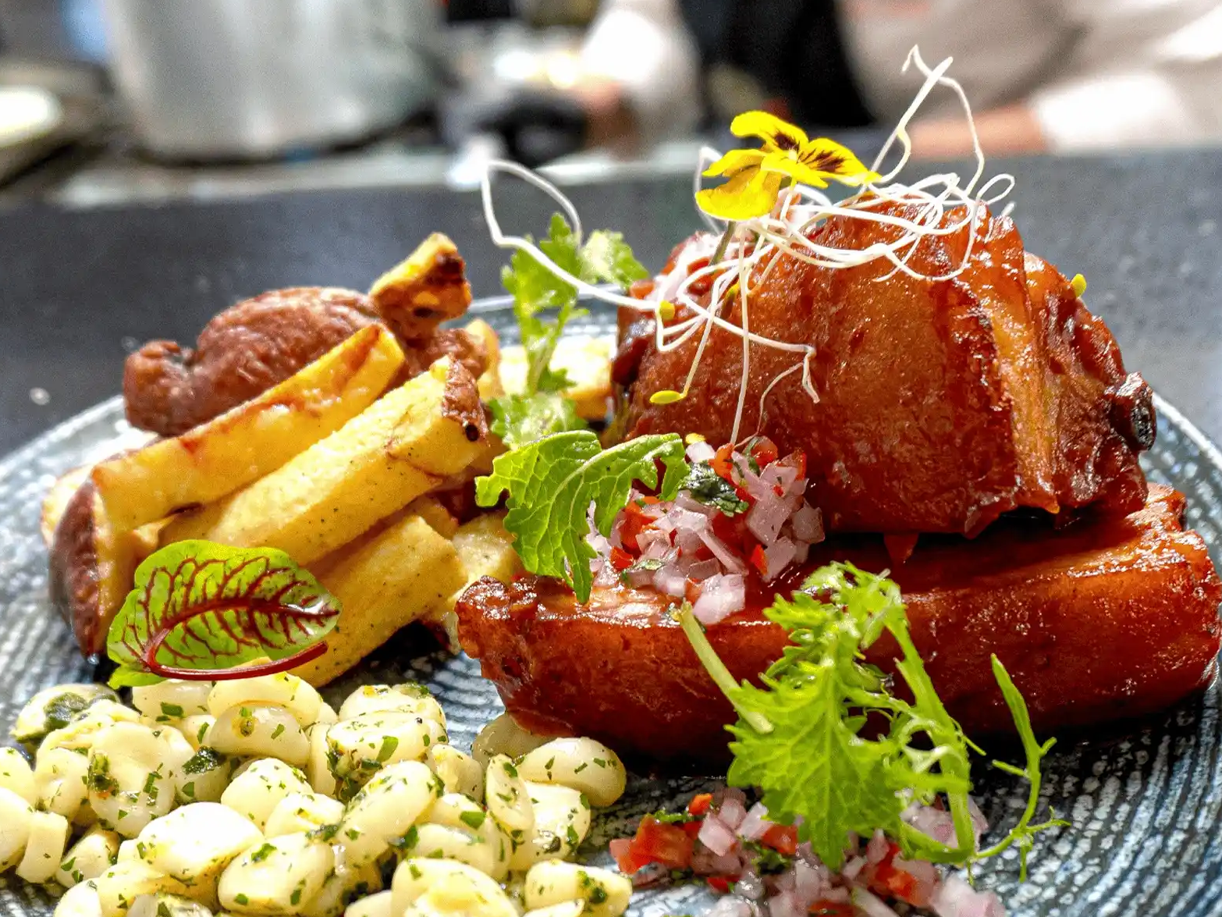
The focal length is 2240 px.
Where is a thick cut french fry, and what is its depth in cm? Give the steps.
Pixel: (353, 473)
Edge pixels: (163, 542), (478, 404)
Apparent size = sqrt((478 - 163)^2 + (542 - 404)^2) = 344 px
Actual size ≈ 6.8 cm
Distance = focal length * actual size / apparent size = 2240 * 6.8 / 344 = 44.3 cm
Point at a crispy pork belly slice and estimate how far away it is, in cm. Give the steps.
Pixel: (956, 602)
Edge pixels: (481, 665), (1218, 602)
Apparent size = sqrt((1218 - 481)^2 + (665 - 602)^2) = 740 px
Actual size ≈ 13.5 cm
Distance = focal length * actual size / apparent size = 2240 * 13.5 / 740 = 40.9 cm
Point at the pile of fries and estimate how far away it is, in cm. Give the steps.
Pixel: (299, 496)
Edge pixels: (46, 538), (491, 459)
Apparent size = sqrt((491 - 46)^2 + (538 - 459)^2) = 452 px
Actual size ≈ 9.1 cm
Distance = focal length * actual size / apparent size = 2240 * 9.1 / 452 = 45.1 cm
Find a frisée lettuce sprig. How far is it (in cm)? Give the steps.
Pixel: (861, 726)
Edge pixels: (683, 607), (1023, 866)
Apparent size = sqrt((1023 - 683)^2 + (866 - 607)^2) = 427 px
Actual size ≈ 7.0 cm
Distance = focal length * actual size / apparent size = 2240 * 7.0 / 427 = 36.7 cm
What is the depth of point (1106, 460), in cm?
41.1
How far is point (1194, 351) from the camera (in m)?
0.58
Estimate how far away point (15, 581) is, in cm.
49.5
